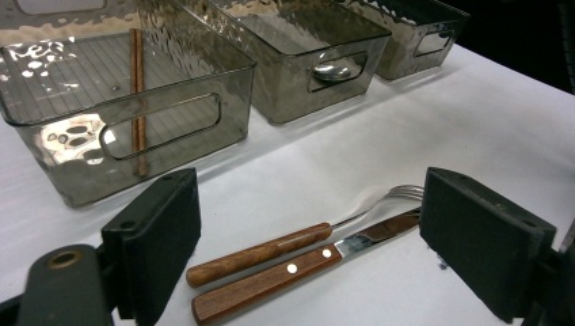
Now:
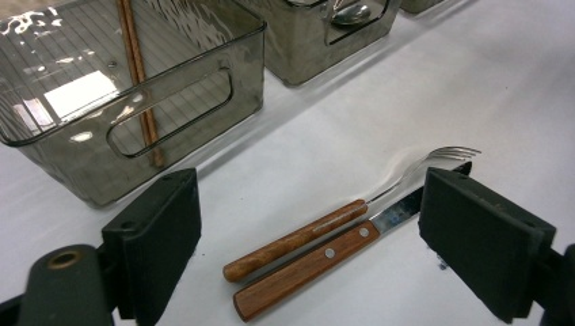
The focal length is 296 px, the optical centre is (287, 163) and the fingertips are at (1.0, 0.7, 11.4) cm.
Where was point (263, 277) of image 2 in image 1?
[225, 284]
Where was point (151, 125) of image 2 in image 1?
[141, 134]
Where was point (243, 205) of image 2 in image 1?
[215, 220]
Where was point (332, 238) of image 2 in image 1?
[297, 255]
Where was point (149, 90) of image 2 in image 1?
[146, 100]
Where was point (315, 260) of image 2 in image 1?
[277, 273]
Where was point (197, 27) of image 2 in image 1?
[197, 67]
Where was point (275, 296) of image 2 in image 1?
[234, 303]
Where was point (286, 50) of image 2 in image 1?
[273, 94]
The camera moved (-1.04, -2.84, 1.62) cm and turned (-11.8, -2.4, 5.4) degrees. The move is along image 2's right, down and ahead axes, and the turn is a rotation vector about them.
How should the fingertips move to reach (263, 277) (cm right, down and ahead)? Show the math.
Same point in image 1: (225, 284)
Lens distortion: small
Corrected for the turn = (225, 284) rotated by (11.8, 2.4, -5.4) degrees = (249, 221)
Shift in y = 221 - 277 = -56 px
Pixels from centre = 221 - 163 = 58 px
Depth = (focal length * move down - pixels from centre * move ahead) / shift = (296 * (-2.84) - 58 * 1.62) / (-56) = (-840.64 - 93.96) / (-56) = -934.6 / (-56) = 16.7 cm
Right of the camera = (x - centre x) * depth / focal length = (263 - 287) * 16.7 / 296 = -1.4 cm
Down from the camera = (y - centre y) * depth / focal length = (277 - 163) * 16.7 / 296 = 6.4 cm
From the fingertips = (right, down, depth) - fingertips = (-1.4, 6.4, 16.7) - (1.0, 0.7, 11.4) = (-2.4, 5.7, 5.3) cm
Between the fingers? no
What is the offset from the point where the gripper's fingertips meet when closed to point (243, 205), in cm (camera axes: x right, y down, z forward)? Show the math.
Same point in image 1: (215, 220)
Lens distortion: small
Corrected for the turn = (215, 220) rotated by (11.8, 2.4, -5.4) degrees = (232, 164)
Shift in y = 164 - 205 = -41 px
Pixels from centre = 164 - 163 = 1 px
Depth = (focal length * move down - pixels from centre * move ahead) / shift = (296 * (-2.84) - 1 * 1.62) / (-41) = (-840.64 - 1.62) / (-41) = -842.26 / (-41) = 20.5 cm
Right of the camera = (x - centre x) * depth / focal length = (243 - 287) * 20.5 / 296 = -3.0 cm
Down from the camera = (y - centre y) * depth / focal length = (205 - 163) * 20.5 / 296 = 2.9 cm
From the fingertips = (right, down, depth) - fingertips = (-3.0, 2.9, 20.5) - (1.0, 0.7, 11.4) = (-4.0, 2.2, 9.1) cm
Between the fingers? no
